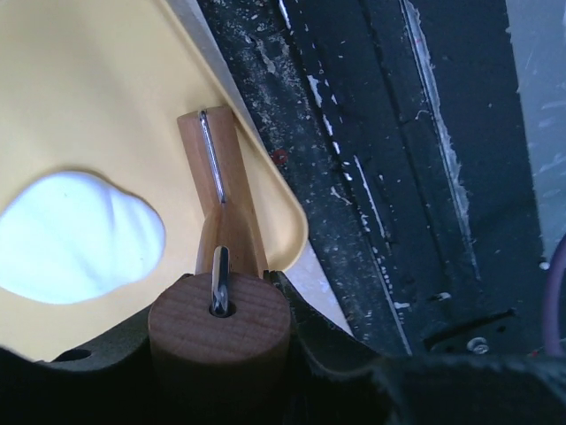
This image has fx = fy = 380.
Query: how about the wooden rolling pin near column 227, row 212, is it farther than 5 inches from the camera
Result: yes
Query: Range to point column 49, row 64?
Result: 7.8 inches
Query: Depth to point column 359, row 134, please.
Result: 9.2 inches
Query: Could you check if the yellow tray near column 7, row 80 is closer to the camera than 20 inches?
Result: yes
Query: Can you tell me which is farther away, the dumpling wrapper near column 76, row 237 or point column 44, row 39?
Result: the dumpling wrapper near column 76, row 237
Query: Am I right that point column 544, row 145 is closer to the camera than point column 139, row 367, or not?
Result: no
